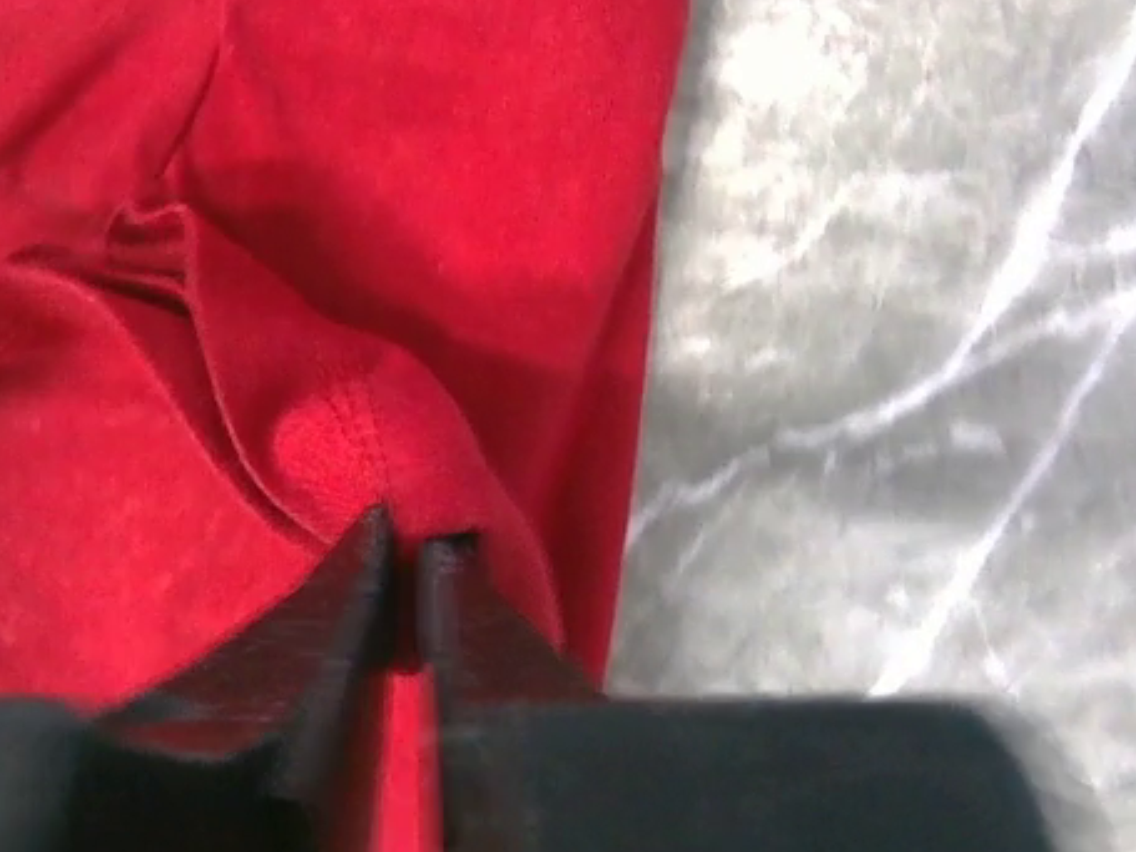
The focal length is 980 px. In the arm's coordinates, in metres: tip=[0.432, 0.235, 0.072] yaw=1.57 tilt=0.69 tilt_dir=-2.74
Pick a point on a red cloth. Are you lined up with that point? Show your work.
Red cloth: pixel (183, 175)
Spot straight below the gripper: (478, 461)
Error right in the image: about -0.061 m
Error up in the image: about 0.051 m
Image right, in the arm's axes = (cos(yaw), sin(yaw)) = (cos(1.57), sin(1.57)) = (0.001, 1.000)
Image up, in the arm's axes = (-sin(yaw), cos(yaw)) = (-1.000, 0.001)
Move = error right * image right + error up * image up = -0.061 * (0.001, 1.000) + 0.051 * (-1.000, 0.001) = (-0.051, -0.061) m
Goal = tip + move = (0.432, 0.235) + (-0.051, -0.061) = (0.381, 0.174) m
Length of the move = sqrt((-0.051)^2 + (-0.061)^2) = 0.080 m
Lined up (within 0.02 m)? 0.080 >= 0.02, so no
